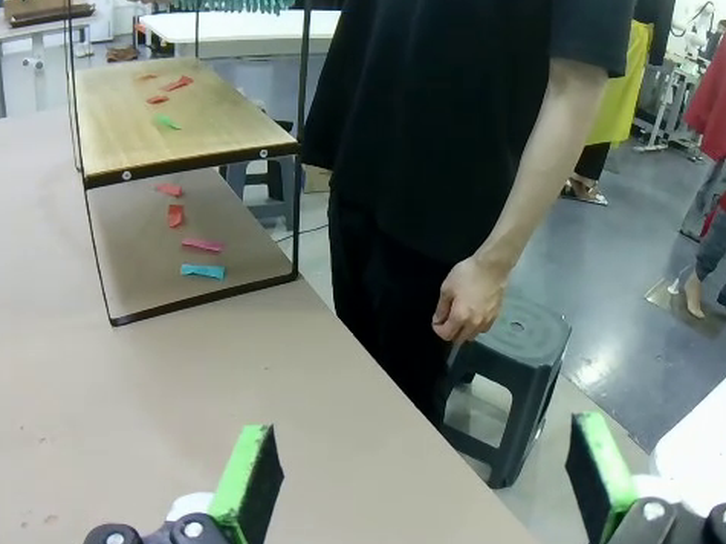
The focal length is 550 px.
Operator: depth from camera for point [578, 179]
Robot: 311.7 cm
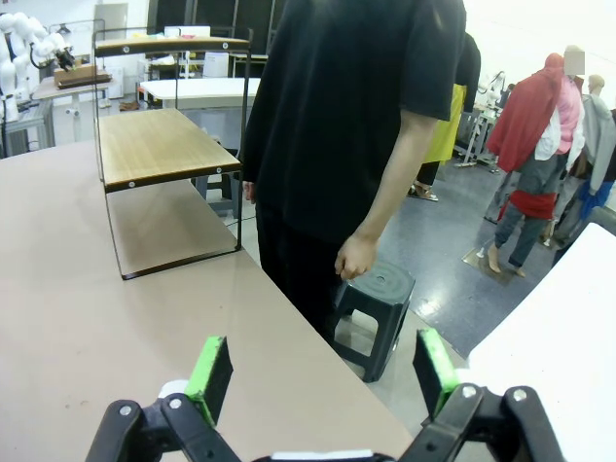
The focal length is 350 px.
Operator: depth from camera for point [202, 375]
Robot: 10.7 cm
